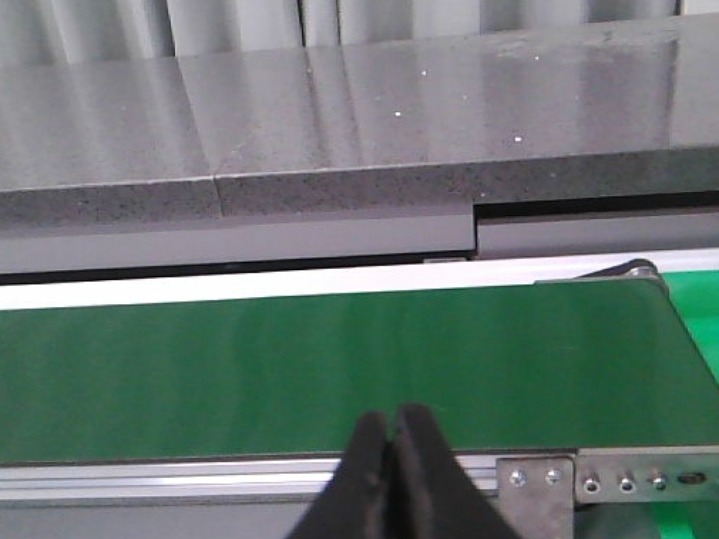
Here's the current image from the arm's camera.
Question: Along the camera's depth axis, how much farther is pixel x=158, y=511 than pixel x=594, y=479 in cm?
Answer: Depth difference is 10.4 centimetres.

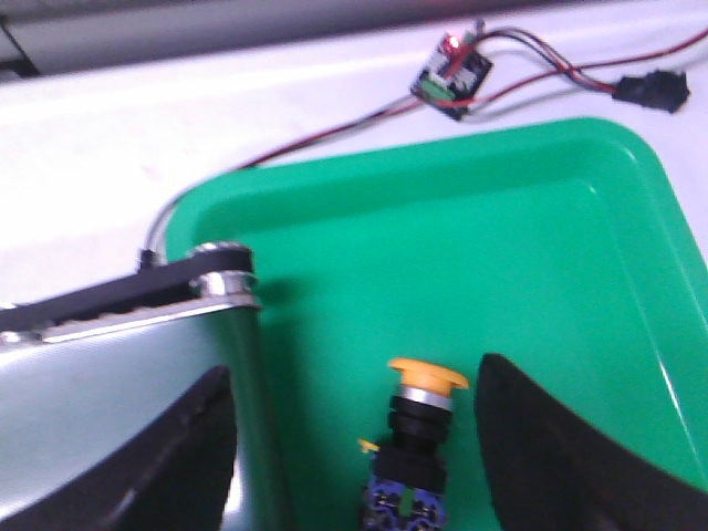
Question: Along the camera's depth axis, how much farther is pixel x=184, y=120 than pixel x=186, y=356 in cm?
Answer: Depth difference is 11.5 centimetres.

